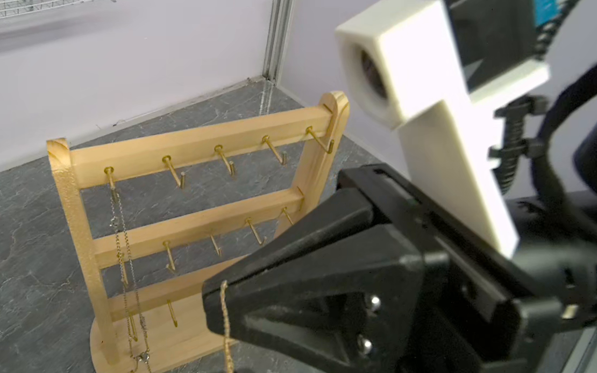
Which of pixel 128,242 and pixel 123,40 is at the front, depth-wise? pixel 128,242
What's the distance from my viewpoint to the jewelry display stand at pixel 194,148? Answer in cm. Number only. 25.8
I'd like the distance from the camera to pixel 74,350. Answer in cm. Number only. 37.5
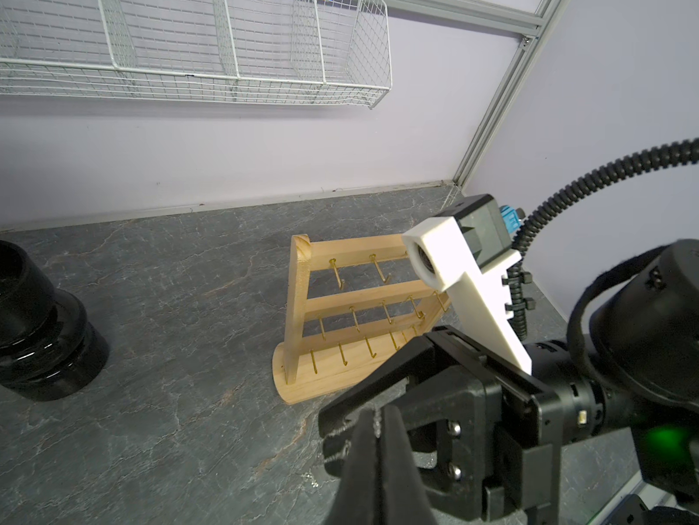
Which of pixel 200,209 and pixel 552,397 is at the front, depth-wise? pixel 552,397
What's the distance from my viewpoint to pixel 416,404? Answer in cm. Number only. 13.0
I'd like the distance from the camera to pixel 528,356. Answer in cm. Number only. 15.8
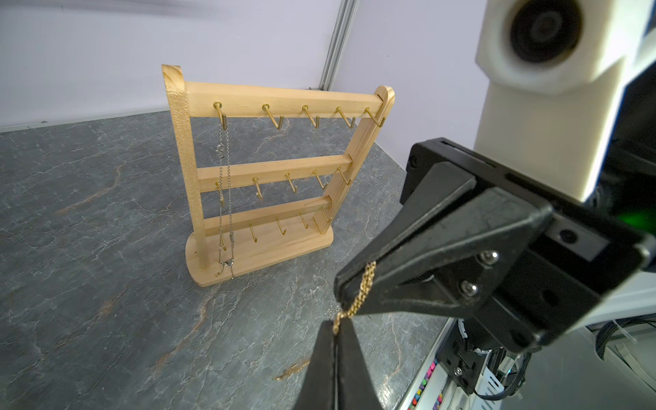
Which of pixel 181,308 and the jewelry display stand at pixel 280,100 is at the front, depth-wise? jewelry display stand at pixel 280,100
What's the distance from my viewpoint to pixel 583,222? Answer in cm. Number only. 8.0
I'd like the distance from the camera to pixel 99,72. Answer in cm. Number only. 45.0
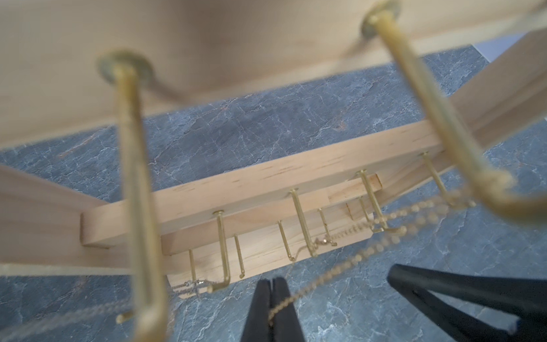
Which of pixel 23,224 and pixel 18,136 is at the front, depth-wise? pixel 18,136
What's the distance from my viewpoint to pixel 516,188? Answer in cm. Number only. 32.5
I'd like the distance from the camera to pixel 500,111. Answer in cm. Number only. 11.1
